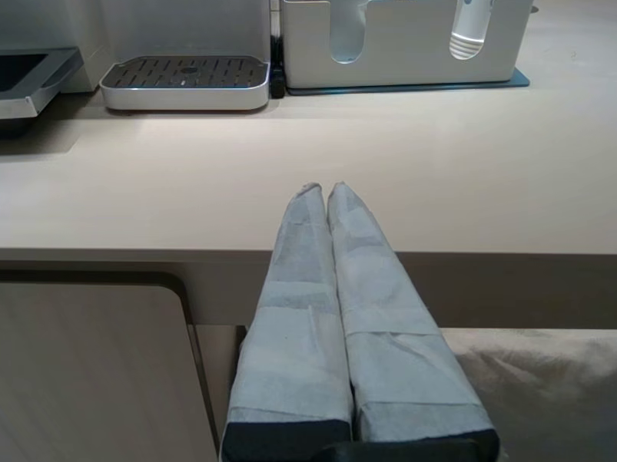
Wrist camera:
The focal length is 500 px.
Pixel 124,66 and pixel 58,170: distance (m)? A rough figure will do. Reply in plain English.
They're about 0.18 m apart.
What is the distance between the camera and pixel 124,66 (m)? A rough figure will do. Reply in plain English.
Roughly 0.58 m from the viewpoint.
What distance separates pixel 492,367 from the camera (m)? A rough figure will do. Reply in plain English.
Estimated at 0.70 m.
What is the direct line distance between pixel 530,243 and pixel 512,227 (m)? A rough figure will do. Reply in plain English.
It comes to 0.02 m.
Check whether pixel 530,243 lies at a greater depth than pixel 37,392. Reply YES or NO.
NO
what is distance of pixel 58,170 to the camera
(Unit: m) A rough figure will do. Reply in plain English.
Its depth is about 0.46 m.
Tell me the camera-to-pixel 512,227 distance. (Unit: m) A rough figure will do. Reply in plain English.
The depth is 0.41 m.
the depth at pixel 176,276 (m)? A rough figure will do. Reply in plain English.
0.41 m.
